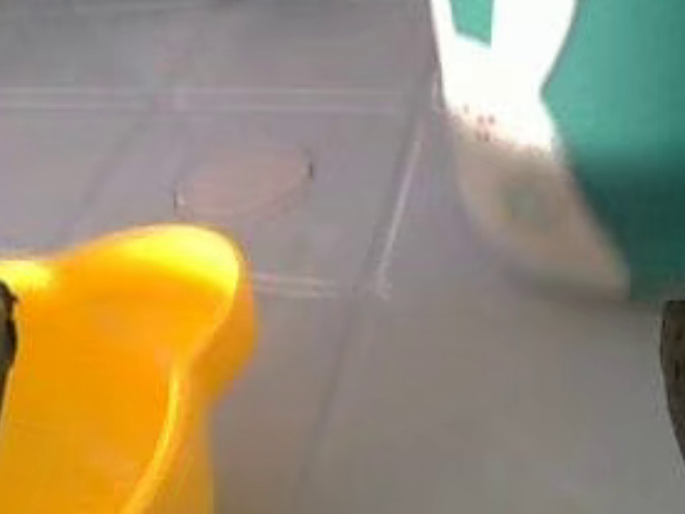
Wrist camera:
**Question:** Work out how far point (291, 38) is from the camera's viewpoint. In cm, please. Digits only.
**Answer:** 43.0

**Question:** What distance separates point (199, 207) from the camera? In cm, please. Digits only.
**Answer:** 32.7

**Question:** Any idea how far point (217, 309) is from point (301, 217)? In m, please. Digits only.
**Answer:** 0.123

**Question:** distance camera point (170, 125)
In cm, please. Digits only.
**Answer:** 38.3

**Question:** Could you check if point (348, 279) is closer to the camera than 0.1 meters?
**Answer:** no

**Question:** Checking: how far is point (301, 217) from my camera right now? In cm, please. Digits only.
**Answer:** 31.1

